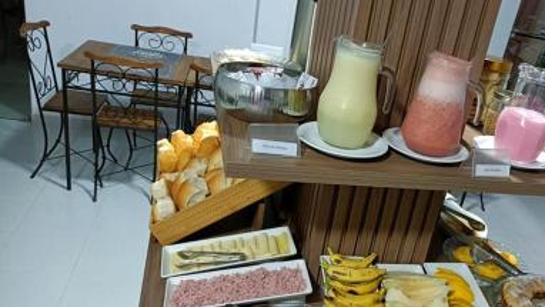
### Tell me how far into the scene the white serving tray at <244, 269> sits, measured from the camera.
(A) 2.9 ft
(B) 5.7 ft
(B)

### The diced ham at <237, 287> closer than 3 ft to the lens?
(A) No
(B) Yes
(A)

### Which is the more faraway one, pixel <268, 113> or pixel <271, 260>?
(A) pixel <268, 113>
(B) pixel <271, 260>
(B)

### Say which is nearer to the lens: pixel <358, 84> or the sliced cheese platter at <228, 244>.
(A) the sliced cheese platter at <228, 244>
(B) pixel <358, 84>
(B)

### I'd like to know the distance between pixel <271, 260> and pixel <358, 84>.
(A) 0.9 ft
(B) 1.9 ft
(B)

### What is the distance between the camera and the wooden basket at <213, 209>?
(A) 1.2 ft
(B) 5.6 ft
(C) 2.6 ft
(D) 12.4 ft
(B)

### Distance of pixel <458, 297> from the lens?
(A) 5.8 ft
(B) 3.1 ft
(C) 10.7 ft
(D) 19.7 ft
(A)

